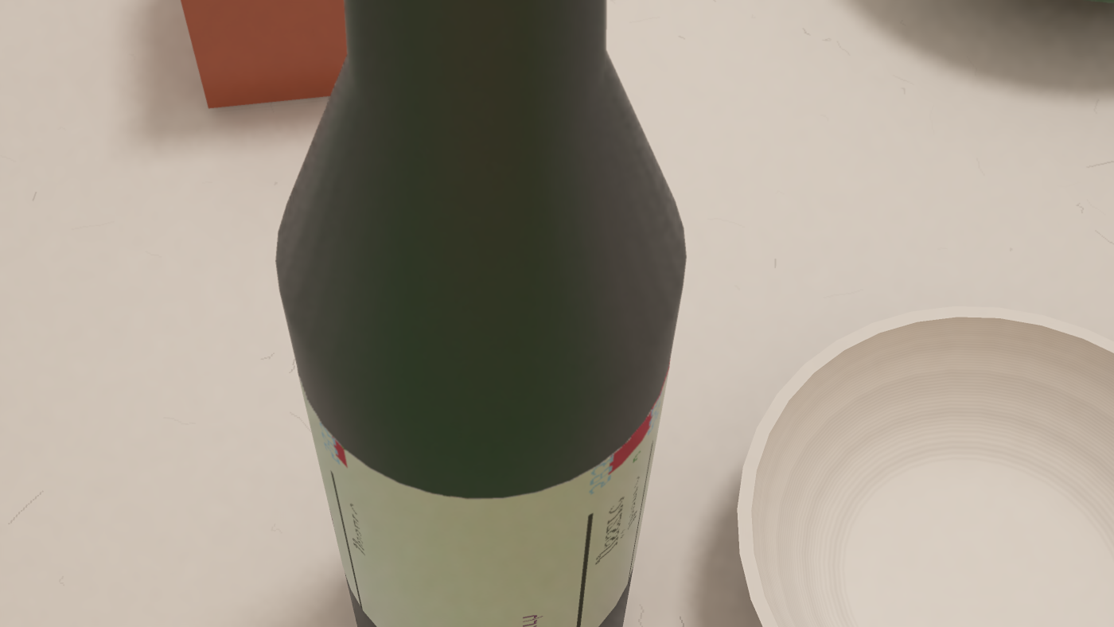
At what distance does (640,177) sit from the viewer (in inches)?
7.72

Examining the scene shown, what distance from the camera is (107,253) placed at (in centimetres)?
38.2

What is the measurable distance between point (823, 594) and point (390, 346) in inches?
6.55

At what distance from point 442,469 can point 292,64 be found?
212mm

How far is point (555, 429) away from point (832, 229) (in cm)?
20.3

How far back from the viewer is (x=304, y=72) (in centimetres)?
40.1

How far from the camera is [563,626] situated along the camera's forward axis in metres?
0.273

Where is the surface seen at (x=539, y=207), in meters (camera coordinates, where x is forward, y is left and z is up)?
(0.181, 0.002, 0.013)

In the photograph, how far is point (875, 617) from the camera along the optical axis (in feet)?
1.080

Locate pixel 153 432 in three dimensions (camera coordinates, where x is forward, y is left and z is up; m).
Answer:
(0.354, 0.096, -0.028)

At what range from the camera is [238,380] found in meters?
0.362

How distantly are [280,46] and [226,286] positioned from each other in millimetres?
66

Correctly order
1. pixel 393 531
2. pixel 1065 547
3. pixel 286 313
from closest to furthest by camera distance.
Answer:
pixel 286 313
pixel 393 531
pixel 1065 547

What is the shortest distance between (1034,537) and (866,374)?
5.3 cm

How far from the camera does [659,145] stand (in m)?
0.406

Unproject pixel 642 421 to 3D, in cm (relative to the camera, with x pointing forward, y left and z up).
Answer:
(22.7, -1.3, -1.7)

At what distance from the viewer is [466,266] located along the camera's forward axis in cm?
18.5

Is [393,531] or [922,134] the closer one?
[393,531]

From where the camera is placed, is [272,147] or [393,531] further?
[272,147]

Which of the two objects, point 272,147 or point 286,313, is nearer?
point 286,313

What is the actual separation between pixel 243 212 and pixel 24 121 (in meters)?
0.070

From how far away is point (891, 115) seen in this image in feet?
1.359

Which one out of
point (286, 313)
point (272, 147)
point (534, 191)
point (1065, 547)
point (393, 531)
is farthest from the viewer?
point (272, 147)
